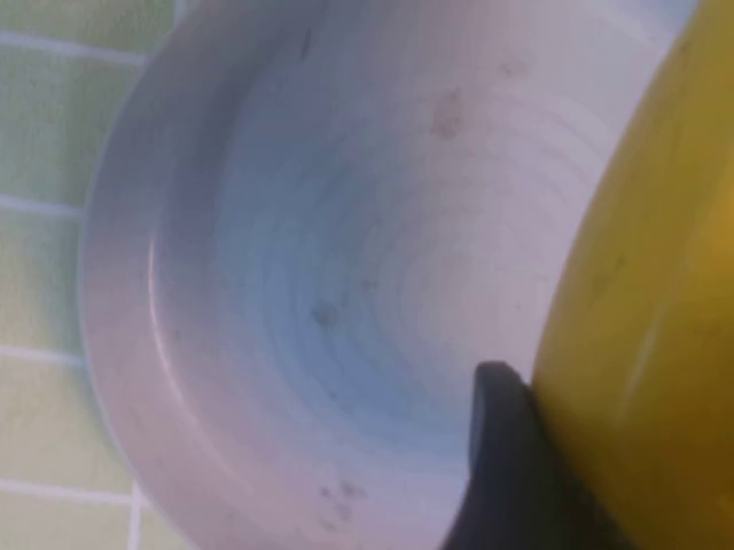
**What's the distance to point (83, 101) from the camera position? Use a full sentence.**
Point (83, 101) is at a depth of 18.7 cm.

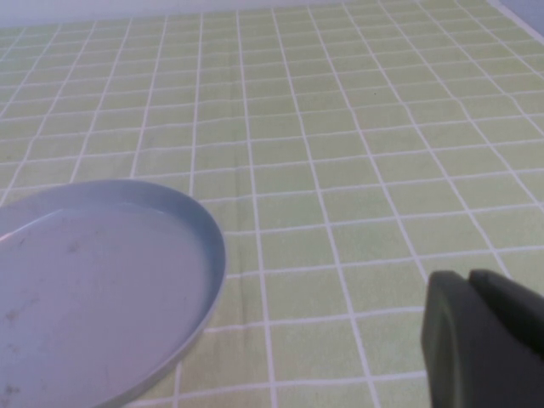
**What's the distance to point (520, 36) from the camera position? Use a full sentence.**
Point (520, 36) is at a depth of 60.7 cm.

